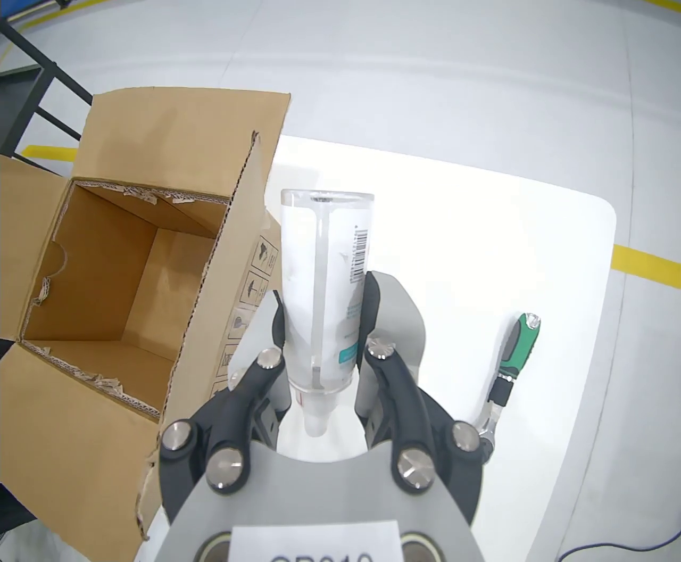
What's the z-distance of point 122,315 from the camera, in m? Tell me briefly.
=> Point 122,315 has a depth from the camera of 0.436 m.
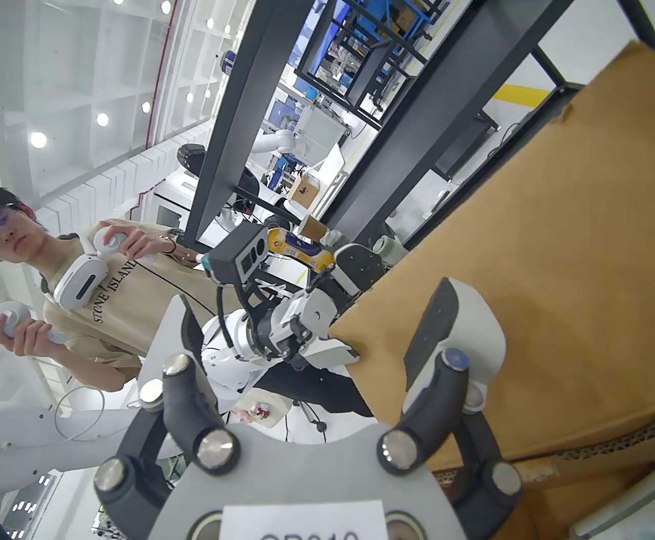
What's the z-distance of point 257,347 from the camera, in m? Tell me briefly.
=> Point 257,347 has a depth from the camera of 0.282 m.
